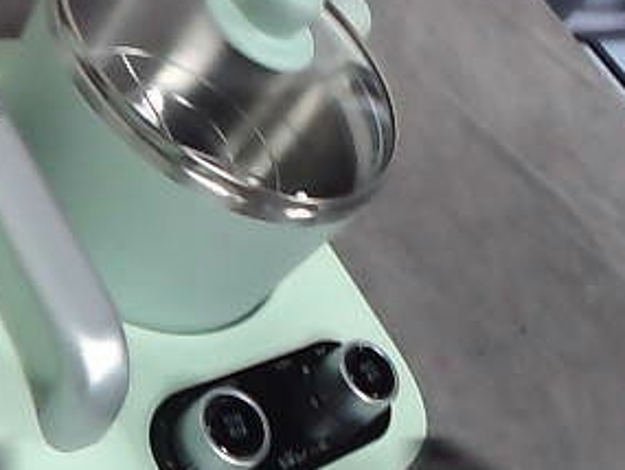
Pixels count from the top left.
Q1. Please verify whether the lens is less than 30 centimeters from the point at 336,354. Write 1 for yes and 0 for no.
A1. 0

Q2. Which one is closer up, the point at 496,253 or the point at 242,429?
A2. point at 242,429

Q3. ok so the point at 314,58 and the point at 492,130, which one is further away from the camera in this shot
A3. point at 492,130

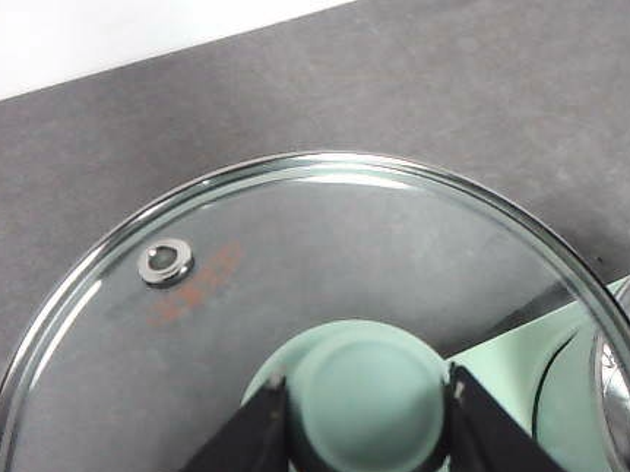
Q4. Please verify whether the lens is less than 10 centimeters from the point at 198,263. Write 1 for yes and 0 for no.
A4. 0

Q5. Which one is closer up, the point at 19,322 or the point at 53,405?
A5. point at 53,405

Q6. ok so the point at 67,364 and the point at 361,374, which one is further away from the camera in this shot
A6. point at 67,364

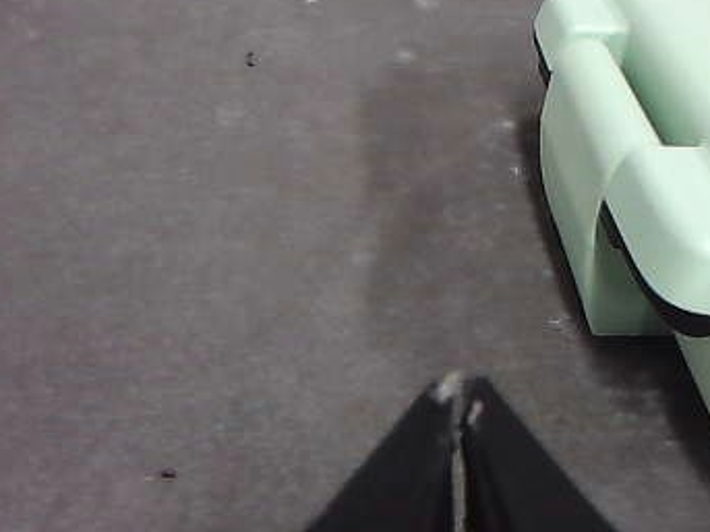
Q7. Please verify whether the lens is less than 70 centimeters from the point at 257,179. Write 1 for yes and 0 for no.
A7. 1

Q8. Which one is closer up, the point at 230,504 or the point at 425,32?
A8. point at 230,504

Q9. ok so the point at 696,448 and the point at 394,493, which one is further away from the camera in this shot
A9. point at 696,448

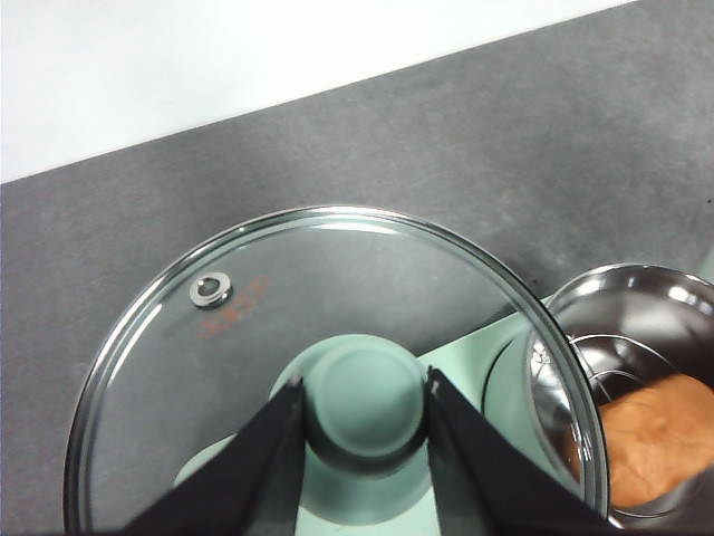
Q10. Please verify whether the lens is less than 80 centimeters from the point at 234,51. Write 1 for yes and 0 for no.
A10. 1

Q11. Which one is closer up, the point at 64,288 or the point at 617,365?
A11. point at 617,365

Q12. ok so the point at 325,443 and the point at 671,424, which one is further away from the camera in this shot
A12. point at 671,424

